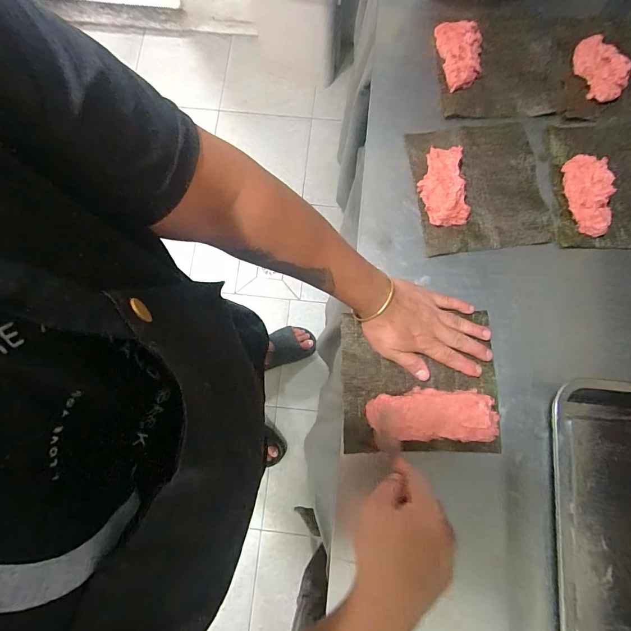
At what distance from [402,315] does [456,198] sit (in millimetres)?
197

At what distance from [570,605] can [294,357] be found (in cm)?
93.5

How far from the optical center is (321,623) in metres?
0.29

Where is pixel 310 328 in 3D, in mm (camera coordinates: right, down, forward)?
(-18, 46, 1322)

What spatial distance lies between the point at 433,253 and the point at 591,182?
0.797 ft

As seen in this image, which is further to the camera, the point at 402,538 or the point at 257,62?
the point at 257,62

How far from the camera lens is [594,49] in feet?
1.86

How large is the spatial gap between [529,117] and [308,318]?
908mm

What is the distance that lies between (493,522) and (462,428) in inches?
5.05

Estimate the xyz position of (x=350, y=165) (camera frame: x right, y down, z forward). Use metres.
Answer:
(0.078, -0.334, 0.798)

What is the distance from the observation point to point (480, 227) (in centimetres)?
52.7

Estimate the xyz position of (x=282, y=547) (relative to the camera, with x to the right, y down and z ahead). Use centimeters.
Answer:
(-10.5, 74.2, 114.8)

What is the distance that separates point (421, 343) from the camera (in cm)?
46.5

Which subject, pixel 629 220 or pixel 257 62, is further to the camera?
pixel 257 62

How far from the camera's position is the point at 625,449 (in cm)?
46.2

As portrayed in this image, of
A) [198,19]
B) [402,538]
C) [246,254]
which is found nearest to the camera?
[402,538]

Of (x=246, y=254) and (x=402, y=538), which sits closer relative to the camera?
(x=402, y=538)

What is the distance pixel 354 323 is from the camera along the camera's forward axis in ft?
1.63

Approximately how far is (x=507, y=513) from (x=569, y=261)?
35.3 centimetres

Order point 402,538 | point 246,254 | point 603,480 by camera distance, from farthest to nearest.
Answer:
point 603,480
point 246,254
point 402,538

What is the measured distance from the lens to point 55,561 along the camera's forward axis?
156 mm

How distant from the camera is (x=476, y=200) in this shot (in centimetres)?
53.5

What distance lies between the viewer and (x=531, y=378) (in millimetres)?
477
